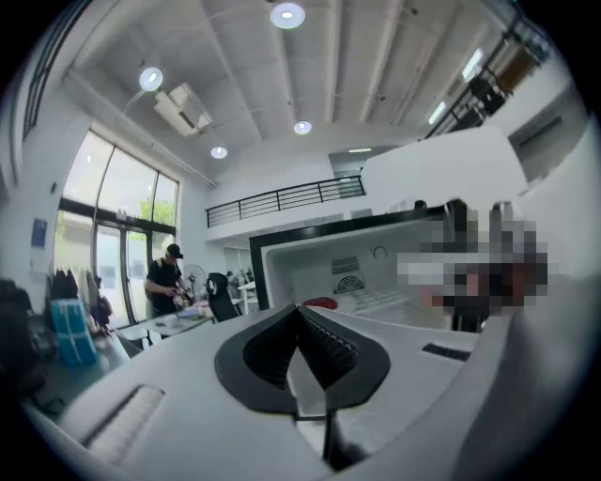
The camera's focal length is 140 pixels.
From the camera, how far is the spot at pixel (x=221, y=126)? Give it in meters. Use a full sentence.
The camera sees the spot at pixel (x=221, y=126) at a depth of 3.330 meters.

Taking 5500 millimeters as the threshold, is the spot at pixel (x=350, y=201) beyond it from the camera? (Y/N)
N

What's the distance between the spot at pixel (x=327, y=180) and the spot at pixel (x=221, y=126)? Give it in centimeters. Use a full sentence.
The straight-line distance between the spot at pixel (x=327, y=180) and the spot at pixel (x=221, y=126) is 378.7 centimeters.

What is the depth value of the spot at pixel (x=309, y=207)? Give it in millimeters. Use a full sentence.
Seen from the camera, the spot at pixel (x=309, y=207) lies at a depth of 4322 millimeters.

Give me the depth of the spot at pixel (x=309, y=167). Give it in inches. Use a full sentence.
From the lens, the spot at pixel (x=309, y=167) is about 172.6 inches away.

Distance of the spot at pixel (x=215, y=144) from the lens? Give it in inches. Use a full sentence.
The depth of the spot at pixel (x=215, y=144) is 149.1 inches.

